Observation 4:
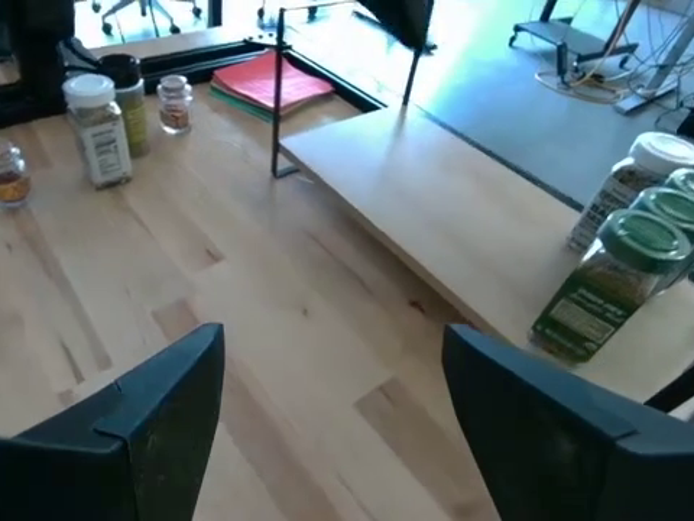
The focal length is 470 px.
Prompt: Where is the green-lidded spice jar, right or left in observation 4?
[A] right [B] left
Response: A

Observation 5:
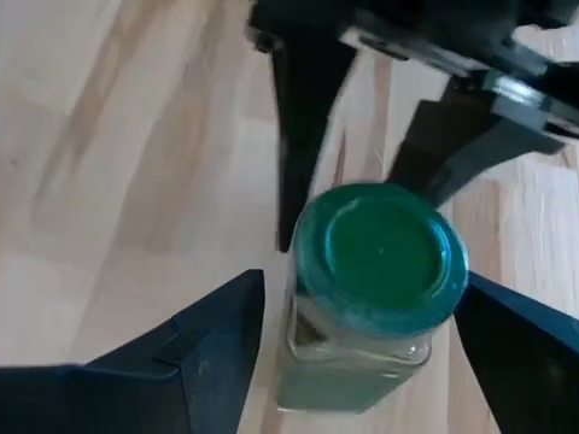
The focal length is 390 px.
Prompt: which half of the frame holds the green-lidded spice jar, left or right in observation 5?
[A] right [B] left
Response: A

